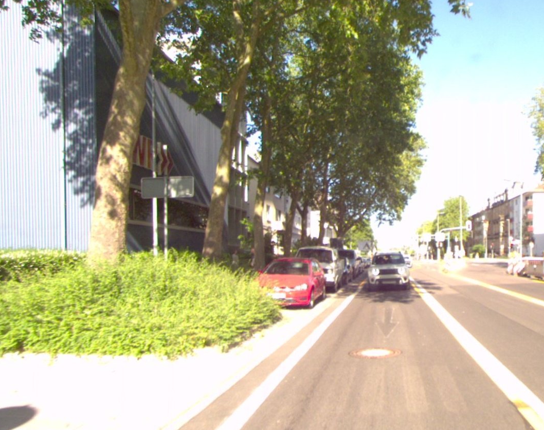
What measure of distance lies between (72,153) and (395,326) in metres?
16.8

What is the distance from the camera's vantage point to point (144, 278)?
9.02 m

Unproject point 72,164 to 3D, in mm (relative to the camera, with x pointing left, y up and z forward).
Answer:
(7728, 1947, 22205)

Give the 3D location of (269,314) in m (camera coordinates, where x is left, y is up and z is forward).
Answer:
(-0.03, -2.07, 9.89)

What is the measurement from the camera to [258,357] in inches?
307

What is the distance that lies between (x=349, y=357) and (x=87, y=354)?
3.78m

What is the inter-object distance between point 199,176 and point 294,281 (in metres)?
20.1

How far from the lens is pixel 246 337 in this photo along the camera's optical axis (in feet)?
29.0

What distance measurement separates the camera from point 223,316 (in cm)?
849

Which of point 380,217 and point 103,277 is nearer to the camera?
point 103,277

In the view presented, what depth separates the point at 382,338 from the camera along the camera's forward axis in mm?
8827

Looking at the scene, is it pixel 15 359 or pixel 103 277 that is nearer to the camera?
pixel 15 359

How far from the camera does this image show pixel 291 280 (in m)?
13.8

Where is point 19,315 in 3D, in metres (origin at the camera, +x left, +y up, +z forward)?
(3.39, -1.46, 7.58)

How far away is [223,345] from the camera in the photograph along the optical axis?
7713 mm

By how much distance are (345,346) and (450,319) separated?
400 cm

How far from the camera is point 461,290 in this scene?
17892mm

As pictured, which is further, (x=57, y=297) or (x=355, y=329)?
(x=355, y=329)

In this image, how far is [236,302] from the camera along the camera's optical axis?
9.20m

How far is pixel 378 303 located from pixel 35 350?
417 inches

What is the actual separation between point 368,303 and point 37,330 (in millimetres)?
10412

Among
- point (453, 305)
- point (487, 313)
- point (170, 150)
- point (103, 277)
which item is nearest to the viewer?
point (103, 277)

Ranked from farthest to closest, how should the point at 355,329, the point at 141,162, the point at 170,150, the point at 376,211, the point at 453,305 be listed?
the point at 376,211
the point at 170,150
the point at 141,162
the point at 453,305
the point at 355,329
